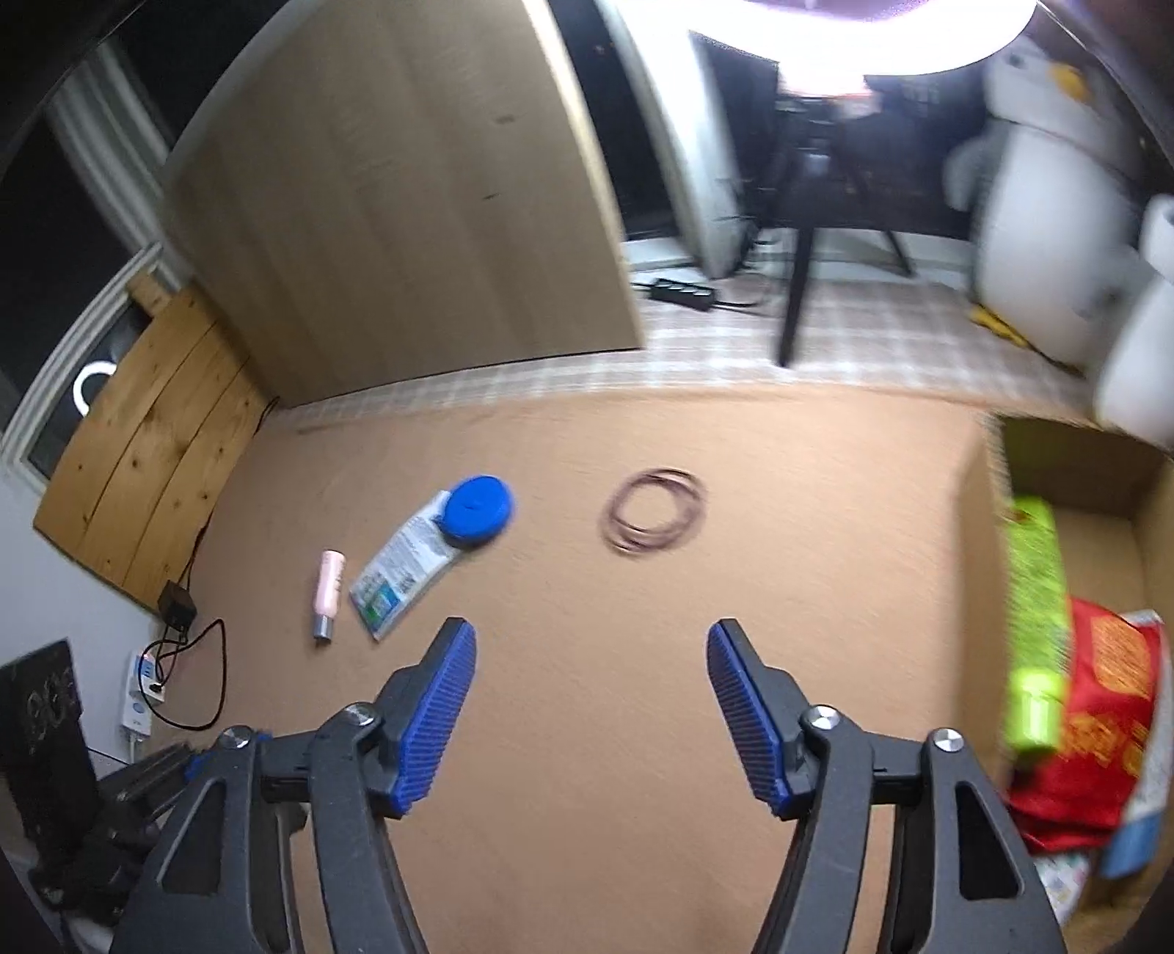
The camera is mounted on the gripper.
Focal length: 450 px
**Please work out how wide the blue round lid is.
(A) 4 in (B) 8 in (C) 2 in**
(C) 2 in

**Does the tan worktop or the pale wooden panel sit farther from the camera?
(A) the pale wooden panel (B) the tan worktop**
(A) the pale wooden panel

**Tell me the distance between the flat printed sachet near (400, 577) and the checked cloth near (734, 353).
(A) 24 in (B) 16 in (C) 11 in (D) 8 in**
(C) 11 in

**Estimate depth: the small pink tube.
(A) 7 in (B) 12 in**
(B) 12 in

